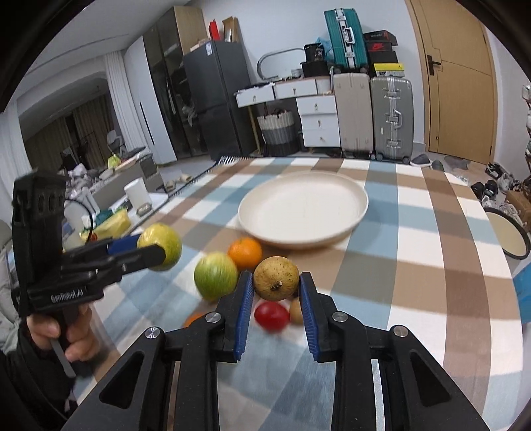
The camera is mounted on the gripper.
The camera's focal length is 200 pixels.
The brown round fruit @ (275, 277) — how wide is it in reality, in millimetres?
around 26 mm

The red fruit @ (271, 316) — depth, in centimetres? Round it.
around 16 cm

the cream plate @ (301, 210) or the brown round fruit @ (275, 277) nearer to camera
the brown round fruit

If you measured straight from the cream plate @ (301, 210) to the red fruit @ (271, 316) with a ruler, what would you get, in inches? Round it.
around 8 in

